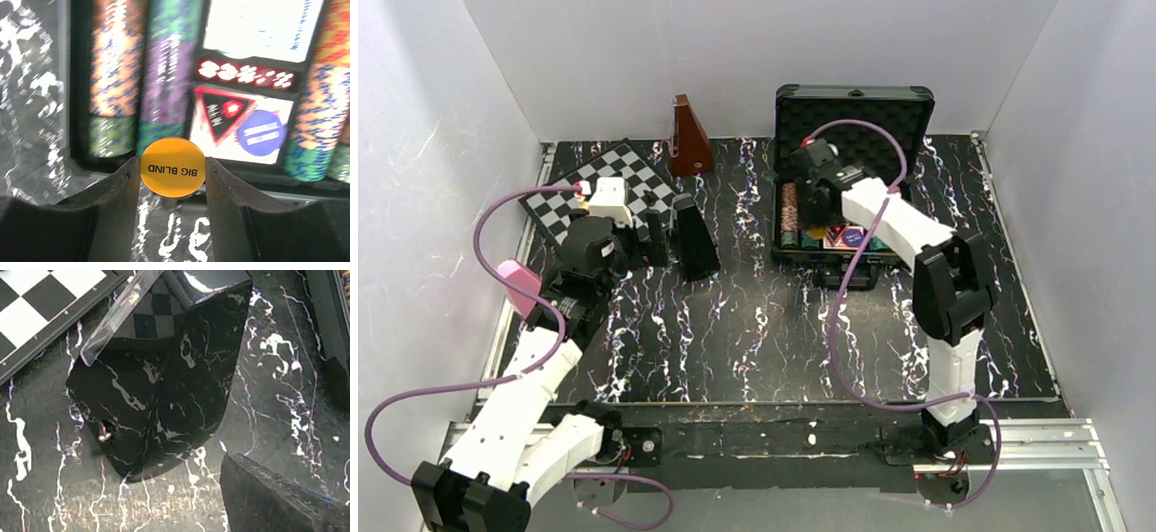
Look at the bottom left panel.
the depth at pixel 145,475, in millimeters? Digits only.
383

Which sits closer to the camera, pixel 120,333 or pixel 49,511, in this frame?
pixel 120,333

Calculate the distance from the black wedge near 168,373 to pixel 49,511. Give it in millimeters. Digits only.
170

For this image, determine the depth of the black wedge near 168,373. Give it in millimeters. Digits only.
259

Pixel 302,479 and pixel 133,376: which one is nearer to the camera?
pixel 133,376

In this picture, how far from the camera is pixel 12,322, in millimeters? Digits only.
384

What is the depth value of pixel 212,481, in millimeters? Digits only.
398

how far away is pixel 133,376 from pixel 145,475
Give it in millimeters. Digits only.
124

